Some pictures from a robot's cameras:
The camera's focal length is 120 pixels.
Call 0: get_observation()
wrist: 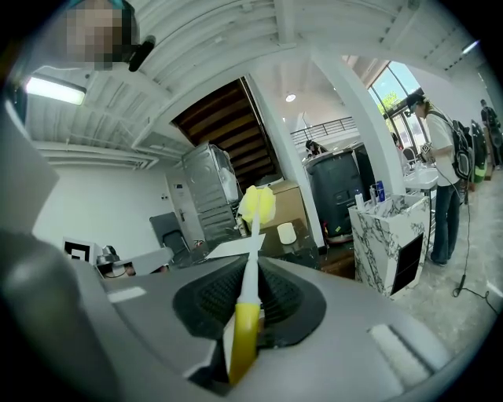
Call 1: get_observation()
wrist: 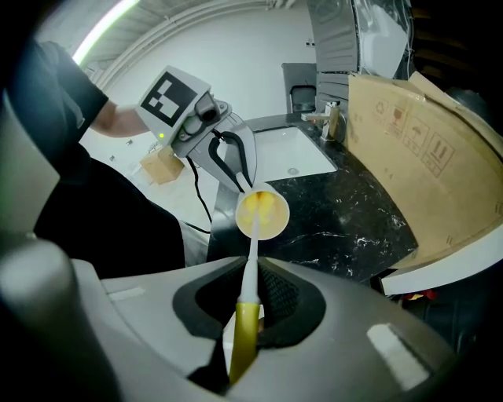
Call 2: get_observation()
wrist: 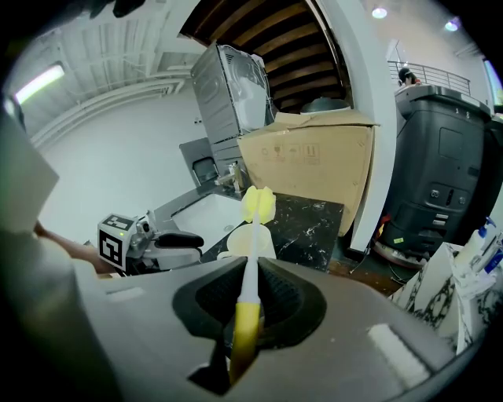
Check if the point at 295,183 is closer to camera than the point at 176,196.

yes

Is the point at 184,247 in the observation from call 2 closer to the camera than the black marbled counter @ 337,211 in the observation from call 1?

yes

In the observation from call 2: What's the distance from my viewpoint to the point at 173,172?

6.6 feet

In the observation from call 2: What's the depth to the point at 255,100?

2.6 feet

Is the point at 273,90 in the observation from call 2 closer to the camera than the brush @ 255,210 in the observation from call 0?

no

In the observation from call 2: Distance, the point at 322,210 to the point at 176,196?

8.0 feet

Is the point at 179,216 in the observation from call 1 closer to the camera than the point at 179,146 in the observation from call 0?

yes

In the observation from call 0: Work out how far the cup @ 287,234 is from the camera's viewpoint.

1.9 feet

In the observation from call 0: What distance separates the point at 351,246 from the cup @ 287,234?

3.3 feet

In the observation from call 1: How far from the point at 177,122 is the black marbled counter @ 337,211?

1.1 feet

